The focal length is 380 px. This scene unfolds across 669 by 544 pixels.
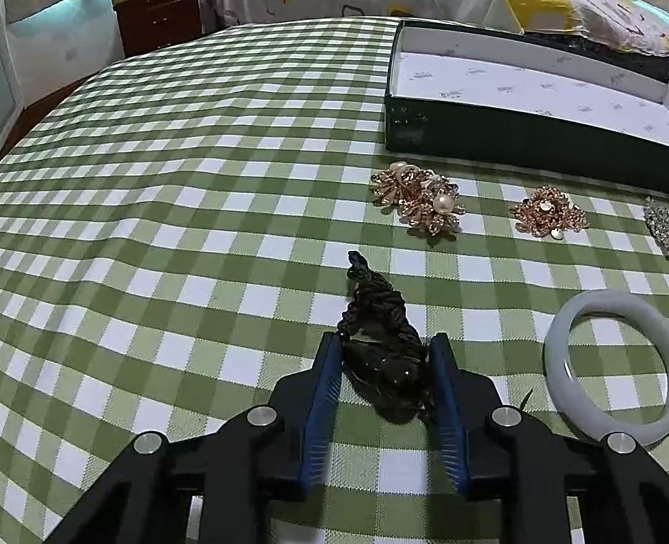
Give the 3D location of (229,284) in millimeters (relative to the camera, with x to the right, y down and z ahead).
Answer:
(-44, 5, 156)

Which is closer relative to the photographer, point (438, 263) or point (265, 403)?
point (265, 403)

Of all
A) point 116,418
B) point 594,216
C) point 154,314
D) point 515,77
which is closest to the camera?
point 116,418

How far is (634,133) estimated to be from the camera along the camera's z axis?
23.7 centimetres

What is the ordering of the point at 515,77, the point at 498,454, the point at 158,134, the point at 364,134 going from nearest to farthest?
the point at 498,454, the point at 364,134, the point at 158,134, the point at 515,77

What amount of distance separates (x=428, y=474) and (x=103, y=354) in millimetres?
128

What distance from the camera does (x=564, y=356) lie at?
0.385ft

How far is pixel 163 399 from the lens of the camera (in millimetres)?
122

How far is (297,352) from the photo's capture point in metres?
0.13

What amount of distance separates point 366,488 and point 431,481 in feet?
0.06

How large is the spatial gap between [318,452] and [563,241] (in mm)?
153

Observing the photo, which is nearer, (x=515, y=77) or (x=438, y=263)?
(x=438, y=263)

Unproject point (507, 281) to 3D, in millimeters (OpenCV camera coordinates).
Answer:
(72, 5, 148)

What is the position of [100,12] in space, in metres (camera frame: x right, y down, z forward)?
(-1.448, -1.455, 1.530)

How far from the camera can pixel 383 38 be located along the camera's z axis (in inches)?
14.88

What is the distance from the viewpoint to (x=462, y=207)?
0.18m

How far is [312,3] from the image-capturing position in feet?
2.87

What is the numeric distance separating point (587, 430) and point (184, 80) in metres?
0.40

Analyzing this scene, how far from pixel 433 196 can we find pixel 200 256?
0.357 feet

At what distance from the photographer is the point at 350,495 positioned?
10.0cm

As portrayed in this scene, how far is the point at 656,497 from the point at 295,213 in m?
0.17

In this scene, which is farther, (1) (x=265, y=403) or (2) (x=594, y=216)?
(2) (x=594, y=216)

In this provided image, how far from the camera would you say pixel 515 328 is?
0.13 meters
